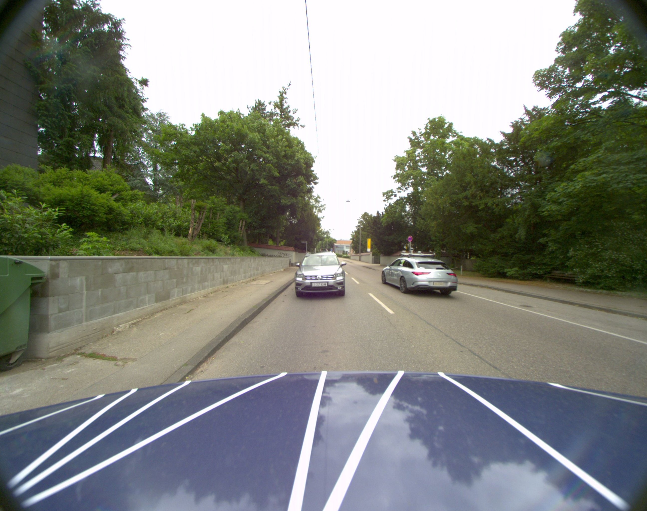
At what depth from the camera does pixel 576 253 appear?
10661 mm

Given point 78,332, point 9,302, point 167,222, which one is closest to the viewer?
point 9,302

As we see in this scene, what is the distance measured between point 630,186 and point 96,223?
15294mm

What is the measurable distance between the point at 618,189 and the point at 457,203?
10288mm

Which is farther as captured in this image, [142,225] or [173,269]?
[142,225]

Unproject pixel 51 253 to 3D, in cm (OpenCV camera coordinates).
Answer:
(-529, -9, 439)

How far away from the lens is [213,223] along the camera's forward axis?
13190 mm

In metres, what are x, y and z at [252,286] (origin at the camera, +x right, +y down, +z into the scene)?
(-3.35, 1.33, 10.48)

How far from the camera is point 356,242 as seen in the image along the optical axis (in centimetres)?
6606

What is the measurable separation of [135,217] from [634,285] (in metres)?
20.3

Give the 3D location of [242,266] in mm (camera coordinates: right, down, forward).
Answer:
(-3843, 378, 10649)

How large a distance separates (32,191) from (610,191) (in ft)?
53.7

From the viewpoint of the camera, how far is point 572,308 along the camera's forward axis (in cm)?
763

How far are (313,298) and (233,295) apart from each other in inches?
115

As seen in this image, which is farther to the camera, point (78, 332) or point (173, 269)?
point (173, 269)

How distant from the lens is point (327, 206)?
4119 cm

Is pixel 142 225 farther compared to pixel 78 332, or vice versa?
pixel 142 225

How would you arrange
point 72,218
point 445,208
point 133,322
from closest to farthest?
1. point 133,322
2. point 72,218
3. point 445,208

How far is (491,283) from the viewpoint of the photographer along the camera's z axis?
1374 cm

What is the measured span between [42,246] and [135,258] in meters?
2.48

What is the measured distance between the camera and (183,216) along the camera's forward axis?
40.0 feet

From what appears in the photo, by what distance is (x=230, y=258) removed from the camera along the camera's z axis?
439 inches

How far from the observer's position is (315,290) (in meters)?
7.69
